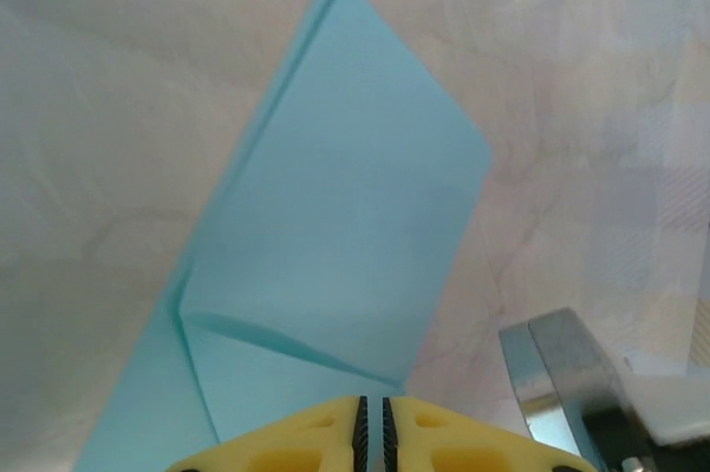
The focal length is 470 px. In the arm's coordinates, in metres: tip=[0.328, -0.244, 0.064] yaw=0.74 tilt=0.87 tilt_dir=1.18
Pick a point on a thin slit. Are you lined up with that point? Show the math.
Thin slit: pixel (293, 346)
Spot straight below the gripper: (249, 362)
Gap right in the picture: about 0.015 m
Gap up in the picture: about 0.001 m
Picture right, in the arm's axes = (cos(yaw), sin(yaw)) = (cos(0.74), sin(0.74)) = (0.738, 0.674)
Picture up, in the arm's axes = (-sin(yaw), cos(yaw)) = (-0.674, 0.738)
Move = gap right * picture right + gap up * picture up = 0.015 * (0.738, 0.674) + 0.001 * (-0.674, 0.738) = (0.010, 0.011) m
Target = tip + move = (0.328, -0.244) + (0.010, 0.011) = (0.338, -0.233) m
Distance to move = sqrt(0.010^2 + 0.011^2) = 0.015 m
Lined up (within 0.02 m)? 0.015 < 0.02, so yes
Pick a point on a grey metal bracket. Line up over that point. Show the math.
Grey metal bracket: pixel (555, 373)
Spot straight below the gripper: (249, 362)
Gap right in the picture: about 0.042 m
Gap up in the picture: about 0.003 m
Picture right, in the arm's axes = (cos(yaw), sin(yaw)) = (cos(0.74), sin(0.74)) = (0.738, 0.674)
Picture up, in the arm's axes = (-sin(yaw), cos(yaw)) = (-0.674, 0.738)
Move = gap right * picture right + gap up * picture up = 0.042 * (0.738, 0.674) + 0.003 * (-0.674, 0.738) = (0.029, 0.031) m
Target = tip + move = (0.328, -0.244) + (0.029, 0.031) = (0.357, -0.213) m
Distance to move = sqrt(0.029^2 + 0.031^2) = 0.042 m
Lined up before the move (within 0.02 m)? 0.042 >= 0.02, so no
